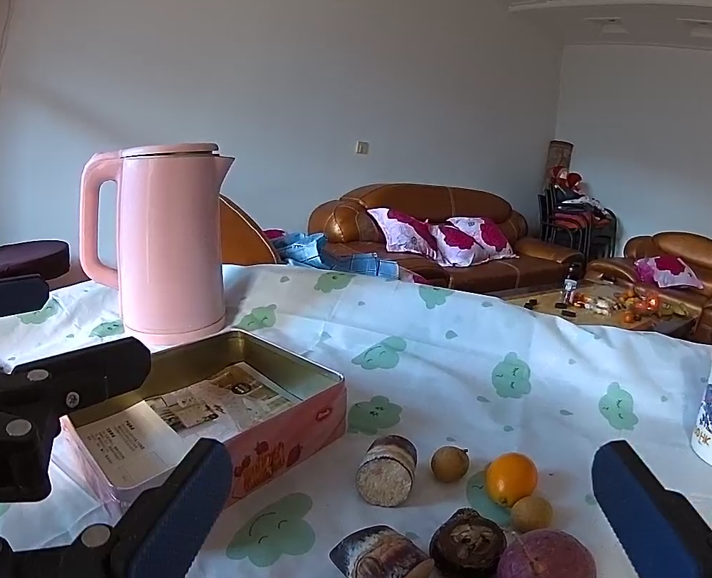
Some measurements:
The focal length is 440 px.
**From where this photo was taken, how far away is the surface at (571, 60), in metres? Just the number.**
3.976

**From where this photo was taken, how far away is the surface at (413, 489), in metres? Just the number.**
0.276

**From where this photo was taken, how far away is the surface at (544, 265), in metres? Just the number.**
3.085

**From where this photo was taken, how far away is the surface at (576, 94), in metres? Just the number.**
3.989

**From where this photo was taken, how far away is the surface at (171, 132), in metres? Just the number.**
2.307

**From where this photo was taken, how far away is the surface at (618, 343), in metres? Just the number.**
0.425

